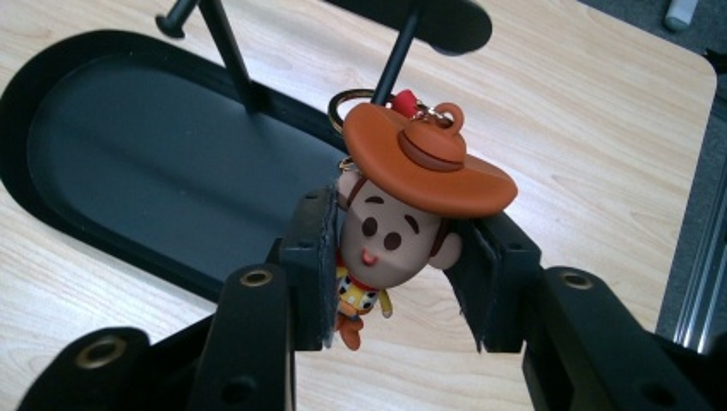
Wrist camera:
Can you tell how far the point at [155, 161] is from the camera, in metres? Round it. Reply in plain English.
Roughly 0.29 m from the viewpoint.
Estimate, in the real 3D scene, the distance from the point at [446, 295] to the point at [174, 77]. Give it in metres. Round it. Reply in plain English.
The distance is about 0.28 m.
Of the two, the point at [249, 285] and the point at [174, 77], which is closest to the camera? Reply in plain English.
Closer: the point at [249, 285]
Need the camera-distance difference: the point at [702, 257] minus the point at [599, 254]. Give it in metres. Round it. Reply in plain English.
The point at [702, 257] is farther by 0.73 m.
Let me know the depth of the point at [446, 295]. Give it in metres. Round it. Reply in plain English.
I'd estimate 0.29 m.
